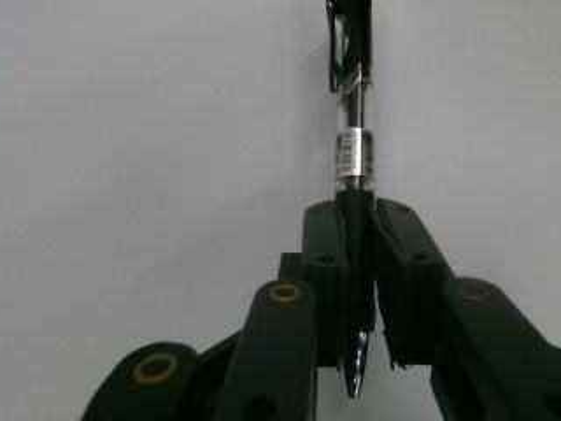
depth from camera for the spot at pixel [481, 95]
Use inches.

5.9 in

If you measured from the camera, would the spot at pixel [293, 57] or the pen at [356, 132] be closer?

the pen at [356, 132]

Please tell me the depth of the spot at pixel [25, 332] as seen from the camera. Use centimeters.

12.0 cm

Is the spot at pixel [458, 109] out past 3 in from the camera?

yes

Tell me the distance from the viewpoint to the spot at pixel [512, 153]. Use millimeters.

142 mm

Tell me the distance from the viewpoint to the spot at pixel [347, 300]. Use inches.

3.5 in

